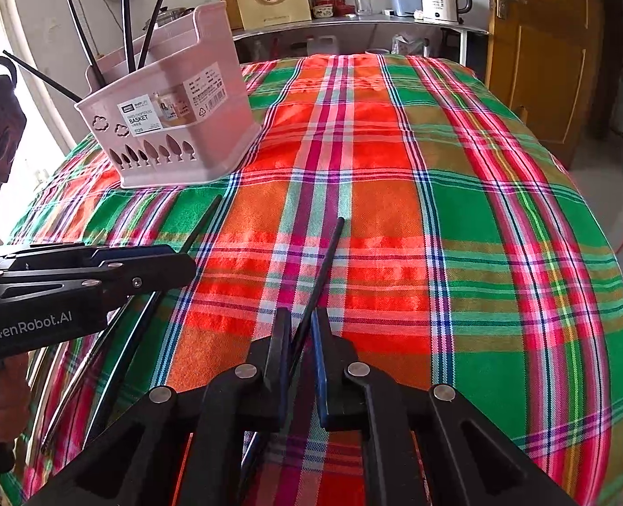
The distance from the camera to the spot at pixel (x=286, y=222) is 16.9 cm.
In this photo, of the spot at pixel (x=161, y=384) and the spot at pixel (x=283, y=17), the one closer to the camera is the spot at pixel (x=161, y=384).
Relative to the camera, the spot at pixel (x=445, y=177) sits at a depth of 17.3 cm.
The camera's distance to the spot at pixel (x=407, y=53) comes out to 104.5 cm.
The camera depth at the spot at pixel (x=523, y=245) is 13.2 cm.
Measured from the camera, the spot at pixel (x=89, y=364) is 12.3 cm away.
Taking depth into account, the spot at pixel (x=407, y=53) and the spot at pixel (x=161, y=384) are 151.2 cm apart.
